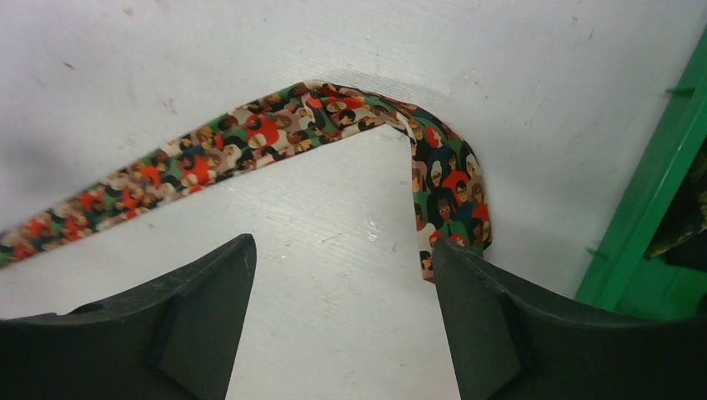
### Exercise: find the lateral displacement from the fingertips to the cloth at (315, 112). Round it. Use a full sentence.
Taken left-right from the claw, the cloth at (315, 112) is located 0.03 metres to the left.

### Approach-axis distance from fingertips to the cloth at (315, 112), please. Round it. Use a full sentence.
To be level with the cloth at (315, 112), the gripper must still advance 0.17 metres.

